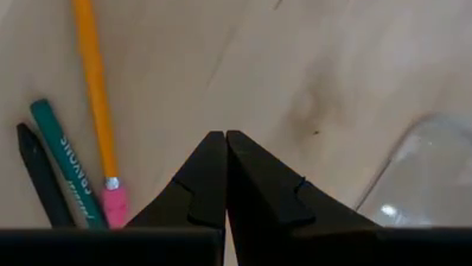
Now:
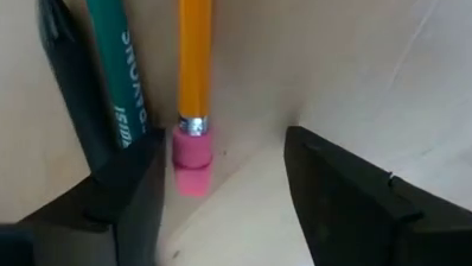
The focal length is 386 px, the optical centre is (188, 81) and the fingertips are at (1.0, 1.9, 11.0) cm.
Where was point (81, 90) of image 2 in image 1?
[44, 176]
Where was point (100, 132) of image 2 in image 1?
[58, 200]
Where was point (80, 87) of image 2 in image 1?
[43, 174]
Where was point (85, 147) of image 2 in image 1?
[49, 212]
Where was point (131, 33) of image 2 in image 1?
[66, 139]
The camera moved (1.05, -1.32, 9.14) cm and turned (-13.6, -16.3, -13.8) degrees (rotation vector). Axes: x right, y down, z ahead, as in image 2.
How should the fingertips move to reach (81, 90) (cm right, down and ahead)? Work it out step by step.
Match in image 1: (44, 176)
Lens distortion: small
With the camera's turn undone = (44, 176) rotated by (13.6, 16.3, 13.8) degrees = (155, 59)
Disparity in x = 155 - 81 = 74 px
Pixels from centre = 155 - 188 = -33 px
Depth = (focal length · move right - pixels from centre · move ahead) / disparity = (386 · 1.05 - (-33) · 9.14) / 74 = (405.3 - (-301.62)) / 74 = 706.92 / 74 = 9.6 cm
Right of the camera = (x - centre x) · depth / focal length = (81 - 188) · 9.6 / 386 = -2.7 cm
Down from the camera = (y - centre y) · depth / focal length = (90 - 81) · 9.6 / 386 = 0.2 cm
From the fingertips = (right, down, depth) - fingertips = (-2.7, 0.2, 9.6) - (1.0, 1.9, 11.0) = (-3.7, -1.7, -1.4) cm
Between the fingers? no
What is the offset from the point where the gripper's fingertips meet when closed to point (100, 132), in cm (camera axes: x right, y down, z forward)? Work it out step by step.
Match in image 1: (58, 200)
Lens distortion: small
With the camera's turn undone = (58, 200) rotated by (13.6, 16.3, 13.8) degrees = (163, 83)
Disparity in x = 163 - 100 = 63 px
Pixels from centre = 163 - 188 = -25 px
Depth = (focal length · move right - pixels from centre · move ahead) / disparity = (386 · 1.05 - (-25) · 9.14) / 63 = (405.3 - (-228.5)) / 63 = 633.8 / 63 = 10.1 cm
Right of the camera = (x - centre x) · depth / focal length = (100 - 188) · 10.1 / 386 = -2.3 cm
Down from the camera = (y - centre y) · depth / focal length = (132 - 81) · 10.1 / 386 = 1.3 cm
From the fingertips = (right, down, depth) - fingertips = (-2.3, 1.3, 10.1) - (1.0, 1.9, 11.0) = (-3.3, -0.6, -0.9) cm
Between the fingers? maybe
